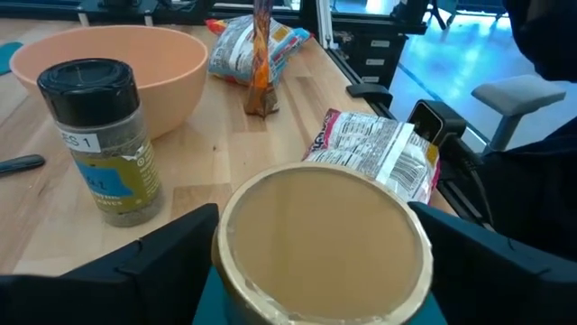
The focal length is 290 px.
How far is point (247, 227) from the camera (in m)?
0.082
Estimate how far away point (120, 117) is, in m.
0.158
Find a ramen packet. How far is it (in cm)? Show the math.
Position in the image: (371, 143)
Edges: (322, 128), (438, 174)
Apparent size = √((438 - 322)² + (174 - 128)²) = 125 px
Physical size ≈ 10.2 cm
Distance from the camera = focal length · physical size / apparent size = 290 · 10.2 / 125 = 23.7 cm
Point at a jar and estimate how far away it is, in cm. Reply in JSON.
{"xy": [87, 86], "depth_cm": 14.5}
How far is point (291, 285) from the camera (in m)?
0.080
